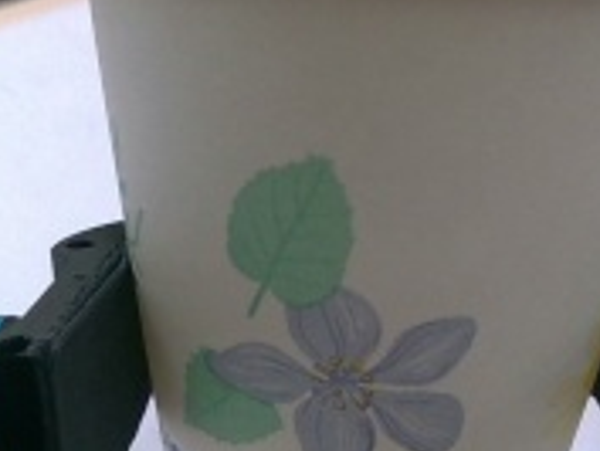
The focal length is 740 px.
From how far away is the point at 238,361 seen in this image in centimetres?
7.4

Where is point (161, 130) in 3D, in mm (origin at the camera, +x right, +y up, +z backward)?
(-13, 9, -69)

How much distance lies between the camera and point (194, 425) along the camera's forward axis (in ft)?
0.270

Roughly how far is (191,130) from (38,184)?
230mm

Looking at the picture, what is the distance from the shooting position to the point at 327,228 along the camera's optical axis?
65 mm

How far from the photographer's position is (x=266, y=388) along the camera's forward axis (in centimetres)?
7.4

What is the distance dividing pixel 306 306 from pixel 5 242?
0.205 meters

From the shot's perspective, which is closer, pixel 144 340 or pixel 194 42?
pixel 194 42

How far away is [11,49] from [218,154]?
35.5cm

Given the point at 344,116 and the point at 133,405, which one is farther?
the point at 133,405

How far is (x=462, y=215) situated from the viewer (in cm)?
6.3

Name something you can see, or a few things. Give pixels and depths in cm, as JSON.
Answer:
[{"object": "white paper cup", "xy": [401, 201], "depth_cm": 6.2}]

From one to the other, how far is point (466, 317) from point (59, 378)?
0.126 ft

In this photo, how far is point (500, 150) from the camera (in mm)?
61

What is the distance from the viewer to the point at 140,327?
88mm

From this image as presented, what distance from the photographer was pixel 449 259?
64 mm

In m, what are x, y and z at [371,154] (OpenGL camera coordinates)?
(0.006, 0.006, -0.061)
